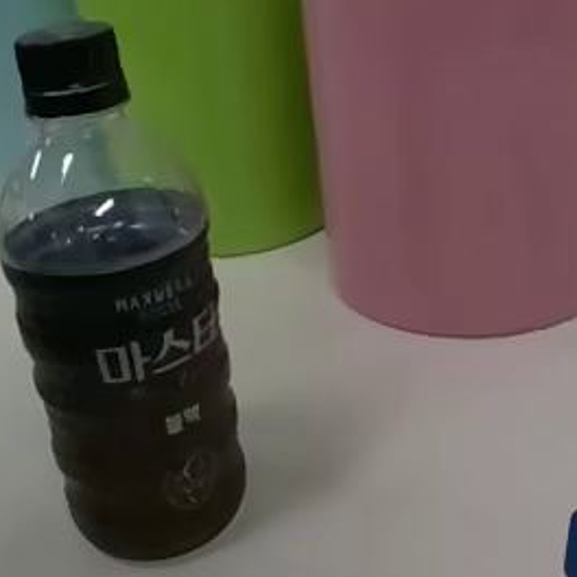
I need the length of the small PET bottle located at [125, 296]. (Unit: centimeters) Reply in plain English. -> About 18.5 centimetres.
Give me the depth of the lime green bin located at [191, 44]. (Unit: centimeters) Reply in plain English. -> I'd say 47.1 centimetres.
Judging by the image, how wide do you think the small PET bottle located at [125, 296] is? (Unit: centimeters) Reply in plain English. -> Close to 6.5 centimetres.
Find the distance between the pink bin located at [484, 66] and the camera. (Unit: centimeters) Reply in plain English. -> Roughly 35.8 centimetres from the viewpoint.
